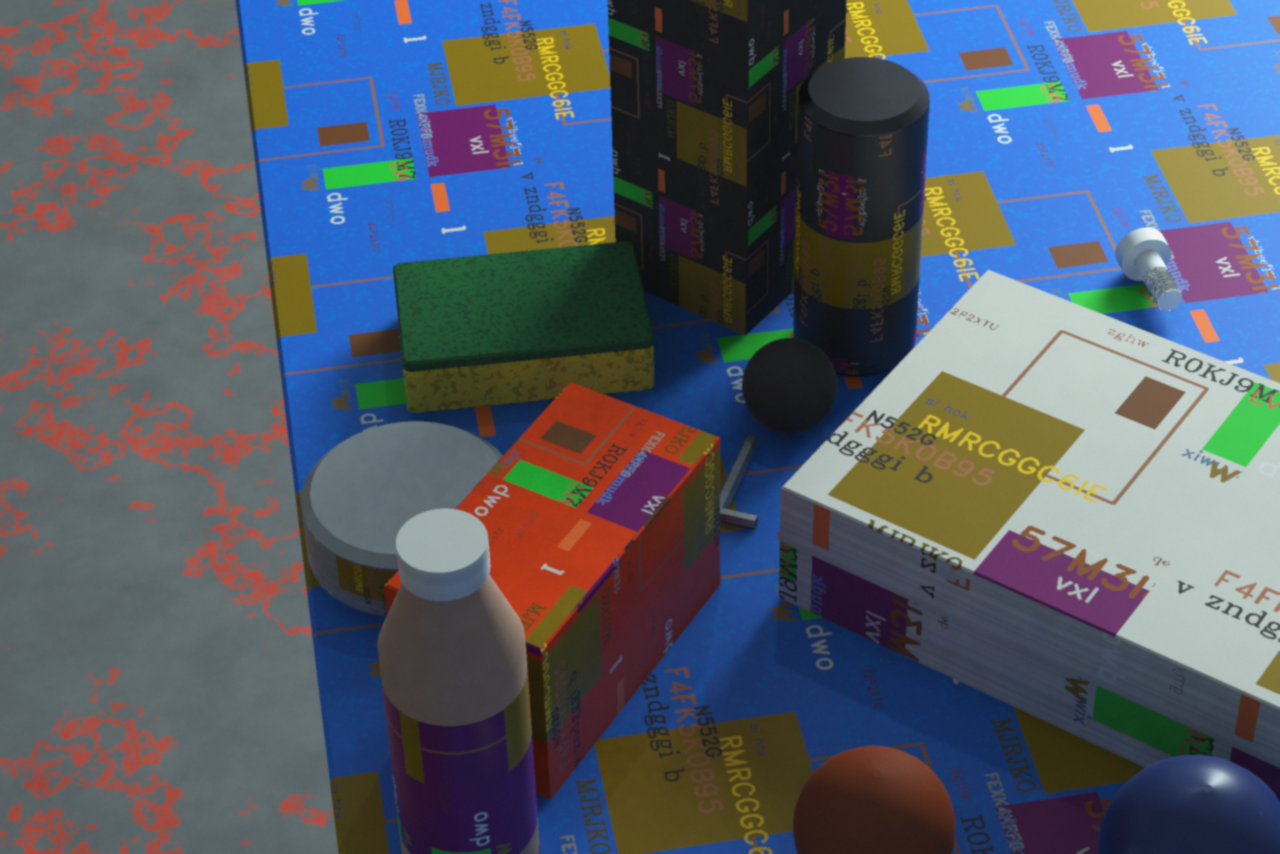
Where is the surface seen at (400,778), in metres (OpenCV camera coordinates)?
(-0.083, 0.121, 0.972)

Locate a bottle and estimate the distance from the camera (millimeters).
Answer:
(456, 696), 930 millimeters

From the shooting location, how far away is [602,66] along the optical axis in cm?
138.7

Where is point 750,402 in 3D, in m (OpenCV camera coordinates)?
(0.046, -0.010, 1.166)

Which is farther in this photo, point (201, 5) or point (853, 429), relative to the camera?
point (201, 5)

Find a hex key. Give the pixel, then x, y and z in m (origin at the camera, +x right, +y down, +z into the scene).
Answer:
(733, 486), at (0.038, 0.024, 1.151)

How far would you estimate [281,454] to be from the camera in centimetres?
220.8

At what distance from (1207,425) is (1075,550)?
3.54 inches

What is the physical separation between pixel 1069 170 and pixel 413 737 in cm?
51.1

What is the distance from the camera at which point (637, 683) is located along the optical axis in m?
1.071

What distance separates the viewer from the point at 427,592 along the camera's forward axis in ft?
2.993

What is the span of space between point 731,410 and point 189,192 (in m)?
1.358

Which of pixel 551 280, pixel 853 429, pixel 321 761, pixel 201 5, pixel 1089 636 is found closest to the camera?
pixel 1089 636

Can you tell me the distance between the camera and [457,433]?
1.134 m

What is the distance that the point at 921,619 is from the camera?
1065 mm

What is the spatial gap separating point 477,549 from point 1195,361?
0.348 meters

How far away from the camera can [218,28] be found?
2.657 m

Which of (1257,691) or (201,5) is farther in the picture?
(201,5)

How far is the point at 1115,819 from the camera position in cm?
95.8
